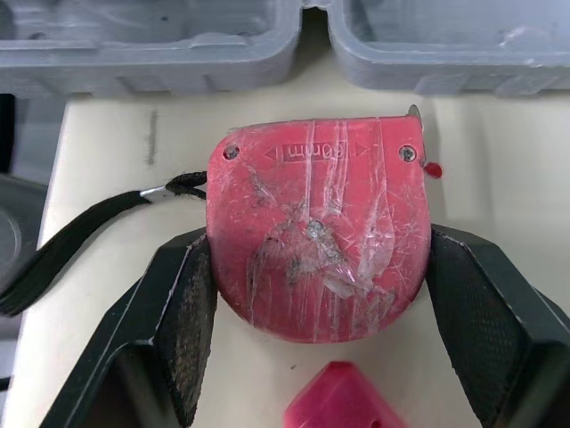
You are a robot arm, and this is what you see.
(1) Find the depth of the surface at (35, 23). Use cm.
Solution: Approx. 11.1 centimetres.
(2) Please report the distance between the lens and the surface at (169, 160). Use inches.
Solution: Approx. 4.3 inches.
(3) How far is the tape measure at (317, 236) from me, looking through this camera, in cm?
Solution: Approx. 8.6 centimetres.
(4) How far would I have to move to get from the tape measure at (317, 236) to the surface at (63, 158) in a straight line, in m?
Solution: Approx. 0.086 metres.
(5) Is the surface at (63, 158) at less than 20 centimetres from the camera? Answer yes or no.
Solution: Yes.
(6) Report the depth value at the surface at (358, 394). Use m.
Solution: Approx. 0.084 metres.
